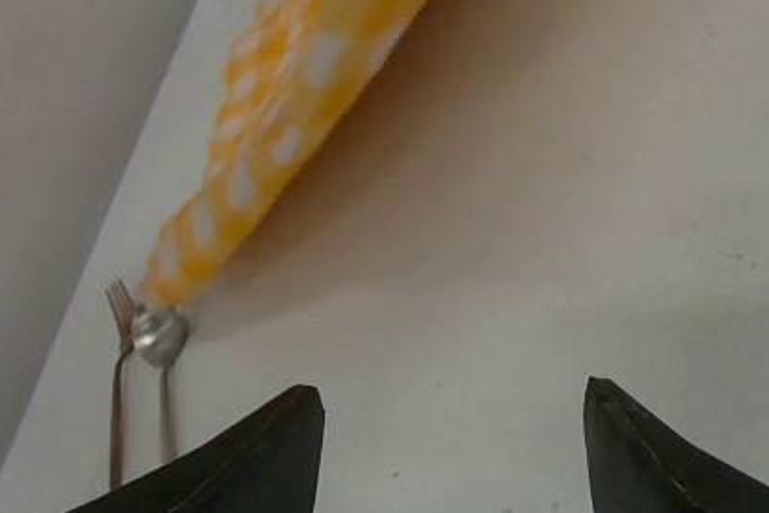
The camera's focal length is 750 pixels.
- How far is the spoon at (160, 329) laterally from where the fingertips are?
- 219 mm left
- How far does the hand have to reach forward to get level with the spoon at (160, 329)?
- 245 mm
